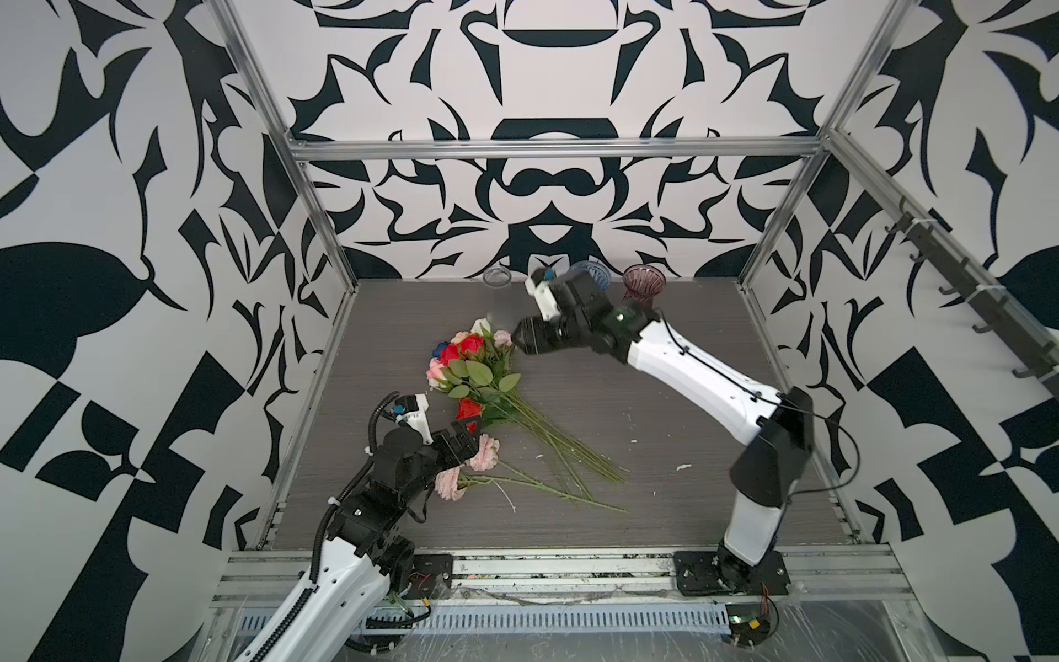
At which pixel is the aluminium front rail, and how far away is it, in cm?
(244, 580), 77.0 cm
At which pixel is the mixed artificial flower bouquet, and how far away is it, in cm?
(516, 443), 91.8 cm
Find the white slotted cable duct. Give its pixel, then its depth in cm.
(684, 617), 71.8 cm
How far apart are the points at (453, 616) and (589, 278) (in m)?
0.619
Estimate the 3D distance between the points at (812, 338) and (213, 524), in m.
1.309
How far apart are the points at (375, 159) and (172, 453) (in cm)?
71.1
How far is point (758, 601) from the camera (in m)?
0.732
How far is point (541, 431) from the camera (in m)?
0.897
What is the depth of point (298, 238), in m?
1.041
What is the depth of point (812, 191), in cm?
102.7
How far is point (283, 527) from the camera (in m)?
0.825
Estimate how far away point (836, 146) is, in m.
0.895
